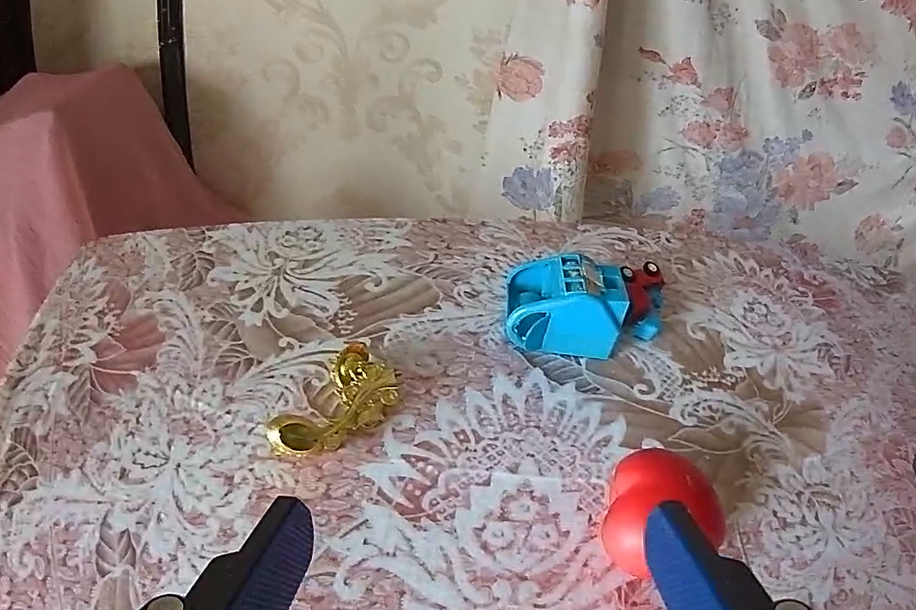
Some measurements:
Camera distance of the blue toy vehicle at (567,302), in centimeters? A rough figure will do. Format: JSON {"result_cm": 32}
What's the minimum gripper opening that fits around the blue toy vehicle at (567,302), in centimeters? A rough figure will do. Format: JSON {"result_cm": 9}
